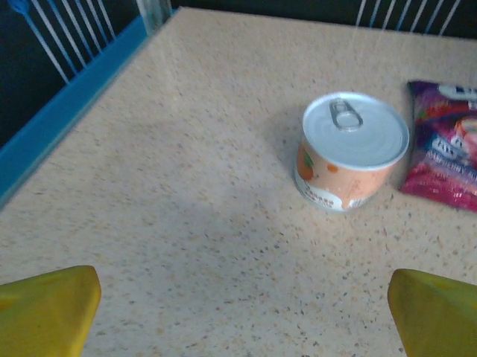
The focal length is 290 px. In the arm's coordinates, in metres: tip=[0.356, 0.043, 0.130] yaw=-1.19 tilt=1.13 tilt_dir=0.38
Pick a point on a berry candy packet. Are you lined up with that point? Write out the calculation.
Berry candy packet: pixel (443, 174)
Where the gripper would land, going straight down: (243, 342)
Gap right in the picture ≈ 0.163 m
Gap up in the picture ≈ 0.118 m
Picture right, in the arm's axes = (cos(yaw), sin(yaw)) = (cos(-1.19), sin(-1.19)) = (0.372, -0.928)
Picture up, in the arm's axes = (-sin(yaw), cos(yaw)) = (0.928, 0.372)
Move = gap right * picture right + gap up * picture up = 0.163 * (0.372, -0.928) + 0.118 * (0.928, 0.372) = (0.170, -0.107) m
Target = tip + move = (0.356, 0.043) + (0.170, -0.107) = (0.526, -0.064) m
Distance to move = sqrt(0.170^2 + (-0.107)^2) = 0.201 m
Lined up (within 0.02 m)? 0.201 >= 0.02, so no
